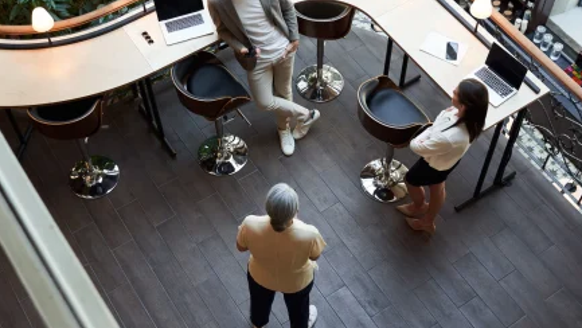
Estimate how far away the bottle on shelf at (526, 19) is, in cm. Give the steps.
Opposite edges: (530, 9), (522, 33)
Physical span ~ 32.3 cm
Span in the image = sqrt((530 - 522)**2 + (33 - 9)**2) = 25 px
Focal length ~ 730 px
Distance = focal length * physical span / span in the image = 730 * 32.3 / 25 = 943.2 cm
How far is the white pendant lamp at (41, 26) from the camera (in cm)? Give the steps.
Opposite edges: (47, 11), (48, 43)
Physical span ~ 20.1 cm
Span in the image = sqrt((48 - 47)**2 + (43 - 11)**2) = 32 px
Distance = focal length * physical span / span in the image = 730 * 20.1 / 32 = 458.5 cm
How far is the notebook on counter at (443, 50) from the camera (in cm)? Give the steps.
Opposite edges: (424, 40), (463, 56)
Physical span ~ 27.2 cm
Span in the image = sqrt((463 - 424)**2 + (56 - 40)**2) = 42 px
Distance = focal length * physical span / span in the image = 730 * 27.2 / 42 = 472.8 cm
